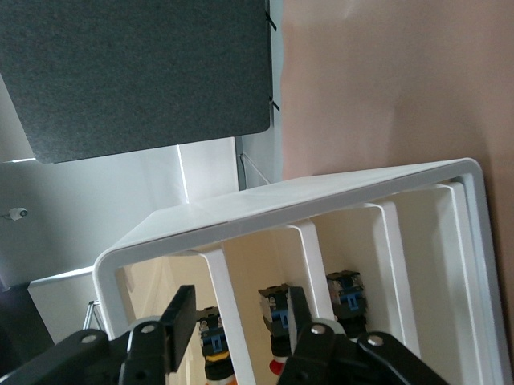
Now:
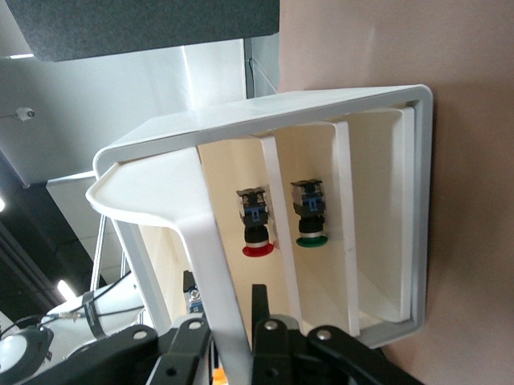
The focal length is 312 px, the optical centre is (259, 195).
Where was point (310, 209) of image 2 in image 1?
[350, 308]
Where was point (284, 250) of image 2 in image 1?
hidden
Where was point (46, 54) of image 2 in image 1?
[47, 157]
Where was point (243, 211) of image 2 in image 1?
[270, 315]
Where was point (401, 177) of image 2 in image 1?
[458, 263]
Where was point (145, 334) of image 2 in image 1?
on the gripper
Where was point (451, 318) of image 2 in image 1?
out of view
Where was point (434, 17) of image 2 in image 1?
[466, 92]
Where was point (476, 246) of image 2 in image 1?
out of view
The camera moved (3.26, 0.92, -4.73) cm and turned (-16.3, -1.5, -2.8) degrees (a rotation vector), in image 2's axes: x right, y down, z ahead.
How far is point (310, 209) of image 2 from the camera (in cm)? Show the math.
Same point in image 1: (350, 308)
Lens distortion: small
Without the rotation = (350, 308) rotated by (16.3, 1.5, 2.8) degrees = (350, 219)
Shift in x = 350 - 310 = 40 px
Pixels from centre = 350 - 259 = 91 px
Depth = (focal length × move right - pixels from centre × move ahead) / shift = (312 × 3.26 - 91 × (-4.73)) / 40 = (1017.12 - (-430.43)) / 40 = 1447.55 / 40 = 36.2 cm
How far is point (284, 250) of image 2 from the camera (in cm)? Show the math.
Same point in image 1: hidden, so can't triangulate
Depth by eye ≈ 30.3 cm
